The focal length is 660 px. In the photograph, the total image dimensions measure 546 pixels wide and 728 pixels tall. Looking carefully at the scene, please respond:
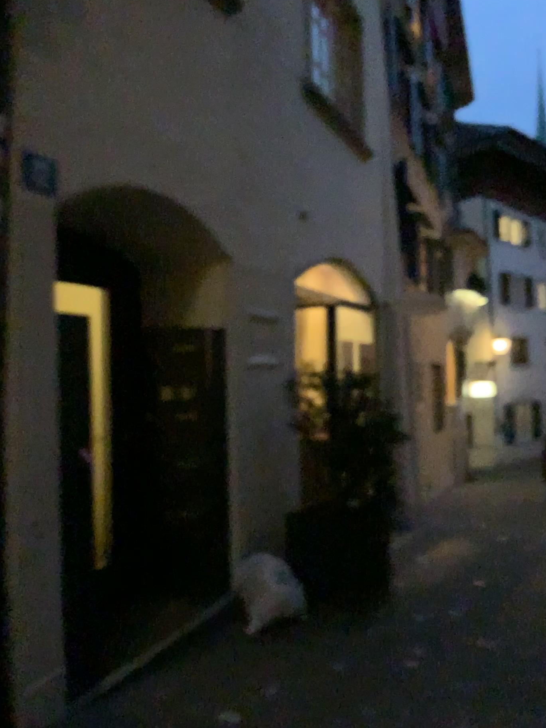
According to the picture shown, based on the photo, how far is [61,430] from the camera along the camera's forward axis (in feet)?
8.86

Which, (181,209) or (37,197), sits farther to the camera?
(181,209)

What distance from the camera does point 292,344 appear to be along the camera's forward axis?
472 centimetres

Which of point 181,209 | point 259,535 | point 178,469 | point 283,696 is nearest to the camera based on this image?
point 283,696

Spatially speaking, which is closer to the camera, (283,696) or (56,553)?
(56,553)

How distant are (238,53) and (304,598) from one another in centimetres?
346

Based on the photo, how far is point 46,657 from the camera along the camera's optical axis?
259 centimetres

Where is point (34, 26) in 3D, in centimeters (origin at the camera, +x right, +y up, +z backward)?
(-95, 135, -260)

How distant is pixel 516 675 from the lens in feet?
10.8

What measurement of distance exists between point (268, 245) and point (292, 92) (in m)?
1.29

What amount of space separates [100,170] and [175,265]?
4.46ft

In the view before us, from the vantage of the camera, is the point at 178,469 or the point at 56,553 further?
the point at 178,469

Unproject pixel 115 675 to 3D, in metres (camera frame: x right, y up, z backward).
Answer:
(-0.72, -1.43, -3.03)

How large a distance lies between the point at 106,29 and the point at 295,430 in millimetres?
2784

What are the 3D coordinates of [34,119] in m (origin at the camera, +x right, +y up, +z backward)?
(-0.94, 0.97, -2.58)

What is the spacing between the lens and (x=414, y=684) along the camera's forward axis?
3104mm

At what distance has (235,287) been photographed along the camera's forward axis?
4.23 m

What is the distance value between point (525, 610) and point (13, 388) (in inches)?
139

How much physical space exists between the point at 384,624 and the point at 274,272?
94.4 inches

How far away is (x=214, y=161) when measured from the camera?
3889 millimetres

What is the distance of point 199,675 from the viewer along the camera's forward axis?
3116 mm

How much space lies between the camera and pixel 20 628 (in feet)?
8.25

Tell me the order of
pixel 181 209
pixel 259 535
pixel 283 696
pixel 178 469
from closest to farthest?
pixel 283 696
pixel 181 209
pixel 178 469
pixel 259 535
